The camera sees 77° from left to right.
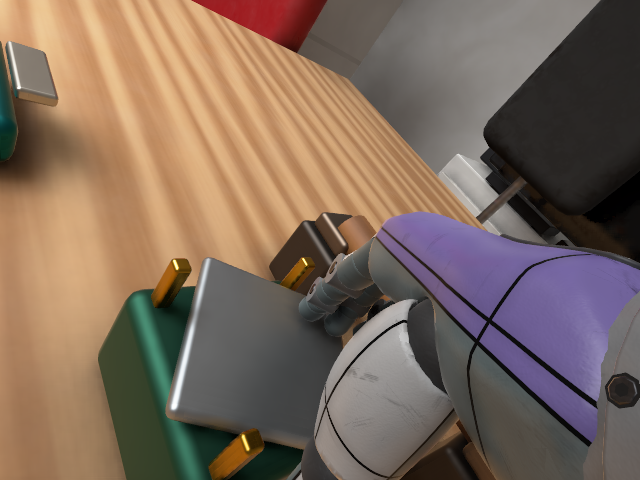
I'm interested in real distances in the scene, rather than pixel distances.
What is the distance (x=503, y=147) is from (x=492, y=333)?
1.204 meters

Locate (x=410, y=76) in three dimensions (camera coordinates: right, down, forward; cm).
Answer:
(56.2, -101.5, 247.6)

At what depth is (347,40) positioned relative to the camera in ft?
5.386

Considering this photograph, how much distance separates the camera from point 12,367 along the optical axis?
0.185m

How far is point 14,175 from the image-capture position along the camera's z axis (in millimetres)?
259

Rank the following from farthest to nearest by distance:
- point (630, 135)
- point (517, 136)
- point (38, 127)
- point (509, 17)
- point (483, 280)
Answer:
point (509, 17) → point (517, 136) → point (630, 135) → point (38, 127) → point (483, 280)

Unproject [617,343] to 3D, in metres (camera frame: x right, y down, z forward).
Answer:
(0.040, 0.014, 0.053)

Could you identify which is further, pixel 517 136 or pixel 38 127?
pixel 517 136

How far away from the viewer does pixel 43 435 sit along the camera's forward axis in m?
0.174

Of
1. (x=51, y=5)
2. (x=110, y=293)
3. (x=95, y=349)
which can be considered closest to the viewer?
(x=95, y=349)

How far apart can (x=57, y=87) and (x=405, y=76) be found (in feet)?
8.047

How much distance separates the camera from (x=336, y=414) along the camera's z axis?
9.4 cm

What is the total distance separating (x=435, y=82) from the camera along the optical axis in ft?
7.738

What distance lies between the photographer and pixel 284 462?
165 mm

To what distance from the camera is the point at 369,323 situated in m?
0.097

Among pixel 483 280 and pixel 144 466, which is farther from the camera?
pixel 144 466

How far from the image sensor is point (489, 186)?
1.461m

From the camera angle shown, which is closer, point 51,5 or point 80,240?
point 80,240

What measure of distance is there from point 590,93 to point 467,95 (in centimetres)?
132.4

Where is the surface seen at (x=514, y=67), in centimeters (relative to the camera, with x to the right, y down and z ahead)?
(100.2, -88.9, 205.6)

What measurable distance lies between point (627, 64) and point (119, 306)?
3.882ft

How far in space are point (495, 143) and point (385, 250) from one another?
3.847 ft

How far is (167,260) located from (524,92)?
1.131 metres
